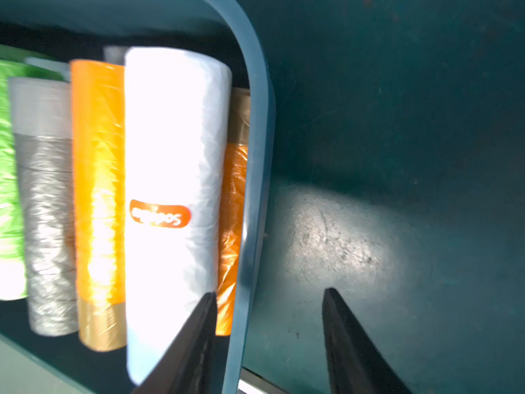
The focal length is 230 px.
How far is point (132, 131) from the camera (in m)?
0.10
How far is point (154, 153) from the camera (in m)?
0.10
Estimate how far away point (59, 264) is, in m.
0.14
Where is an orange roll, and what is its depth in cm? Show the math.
Location: (231, 209)
Edge pixels: (222, 335), (241, 89)
Span in pixels = sqrt((241 - 222)^2 + (335 - 89)^2) = 247 px
Physical span: about 12.3 cm
Distance = focal length * physical span / span in pixels = 230 * 12.3 / 247 = 11.5 cm
